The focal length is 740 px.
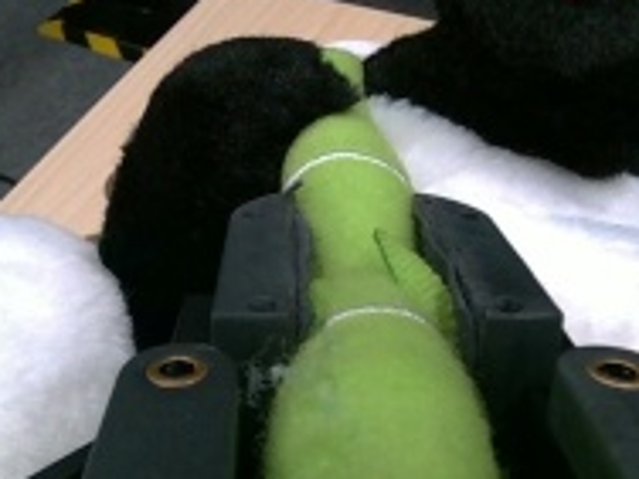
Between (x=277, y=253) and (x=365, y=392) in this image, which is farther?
(x=277, y=253)

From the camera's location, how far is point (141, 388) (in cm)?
7.0

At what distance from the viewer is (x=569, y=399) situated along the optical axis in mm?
71

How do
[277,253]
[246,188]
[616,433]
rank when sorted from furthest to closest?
1. [246,188]
2. [277,253]
3. [616,433]

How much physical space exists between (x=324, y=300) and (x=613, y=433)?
3.3cm

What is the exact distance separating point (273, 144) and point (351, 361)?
7.5 centimetres

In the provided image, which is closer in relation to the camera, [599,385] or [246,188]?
[599,385]

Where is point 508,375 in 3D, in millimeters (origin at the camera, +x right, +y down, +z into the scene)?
(20, 15, 81)

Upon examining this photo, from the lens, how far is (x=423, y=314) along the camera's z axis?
8.4 cm

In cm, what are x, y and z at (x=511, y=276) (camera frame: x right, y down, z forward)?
(2.2, 0.4, 8.7)

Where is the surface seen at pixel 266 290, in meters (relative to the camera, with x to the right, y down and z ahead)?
(-0.006, 0.006, 0.082)

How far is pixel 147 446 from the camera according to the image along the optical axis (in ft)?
0.204

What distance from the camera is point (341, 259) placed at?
94 millimetres

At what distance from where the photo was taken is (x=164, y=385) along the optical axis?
7.1cm

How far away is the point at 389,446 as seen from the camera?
6.2 cm

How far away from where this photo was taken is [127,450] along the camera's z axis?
62 mm

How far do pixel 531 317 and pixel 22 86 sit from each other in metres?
1.737

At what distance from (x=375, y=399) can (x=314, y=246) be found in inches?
1.36

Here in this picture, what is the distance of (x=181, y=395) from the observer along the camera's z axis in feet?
0.226

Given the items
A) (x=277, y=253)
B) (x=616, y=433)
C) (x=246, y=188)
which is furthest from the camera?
(x=246, y=188)

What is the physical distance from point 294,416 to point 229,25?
23.64 inches

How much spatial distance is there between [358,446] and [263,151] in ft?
0.278
